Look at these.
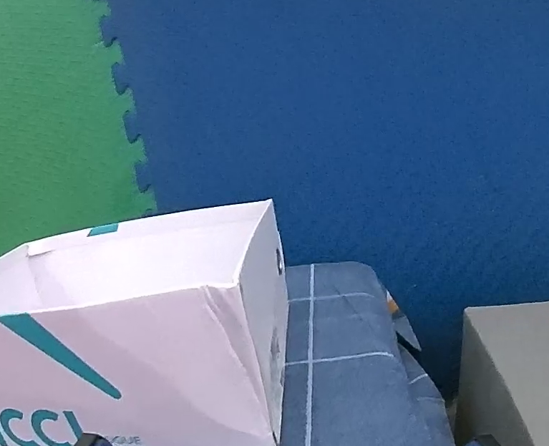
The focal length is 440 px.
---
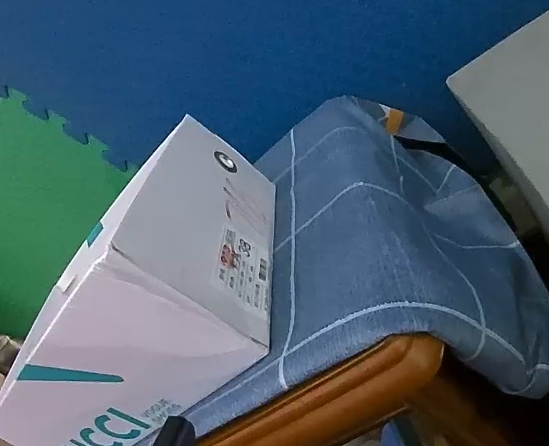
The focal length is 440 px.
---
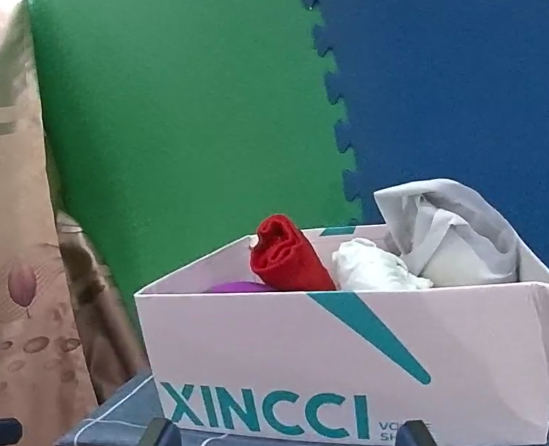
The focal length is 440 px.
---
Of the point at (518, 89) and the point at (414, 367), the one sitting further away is the point at (518, 89).
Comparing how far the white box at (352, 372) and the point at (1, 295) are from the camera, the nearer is the white box at (352, 372).
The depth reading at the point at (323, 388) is 26.6 centimetres.
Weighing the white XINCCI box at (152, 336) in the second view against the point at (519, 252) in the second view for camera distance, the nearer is the white XINCCI box at (152, 336) in the second view.
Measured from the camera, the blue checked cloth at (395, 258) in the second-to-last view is 23.0 centimetres away.
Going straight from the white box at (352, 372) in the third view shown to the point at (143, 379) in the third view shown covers 25.3 centimetres.
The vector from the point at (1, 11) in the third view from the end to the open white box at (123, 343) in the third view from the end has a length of 63.5 centimetres.
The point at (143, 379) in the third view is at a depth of 41.7 centimetres.
